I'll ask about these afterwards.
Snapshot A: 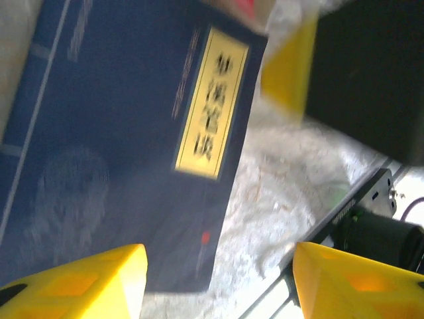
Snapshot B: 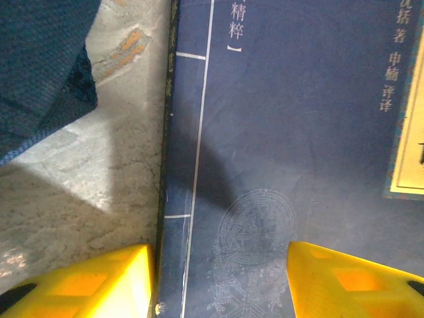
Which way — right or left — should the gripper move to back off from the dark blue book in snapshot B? left
